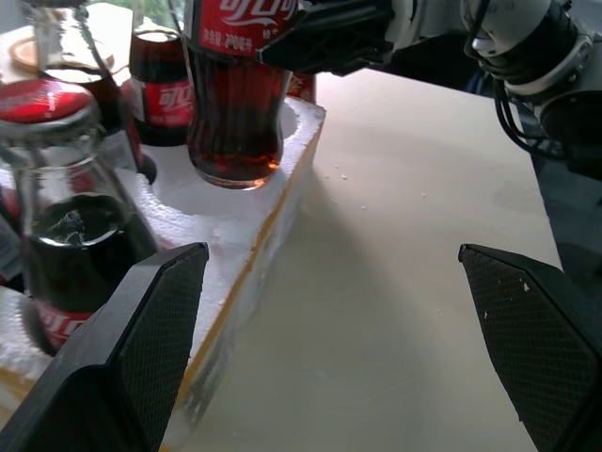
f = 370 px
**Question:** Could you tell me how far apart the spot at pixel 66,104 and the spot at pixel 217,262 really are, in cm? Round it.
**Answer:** 9 centimeters

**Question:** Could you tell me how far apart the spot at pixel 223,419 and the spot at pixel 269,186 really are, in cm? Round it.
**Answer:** 14 centimeters

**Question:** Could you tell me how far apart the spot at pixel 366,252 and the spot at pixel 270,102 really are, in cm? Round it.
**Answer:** 18 centimeters

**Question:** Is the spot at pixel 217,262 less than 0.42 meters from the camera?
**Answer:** yes

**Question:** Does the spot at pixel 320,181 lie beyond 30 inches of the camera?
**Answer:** no

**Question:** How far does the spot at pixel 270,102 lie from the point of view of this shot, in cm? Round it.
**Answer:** 19 centimeters

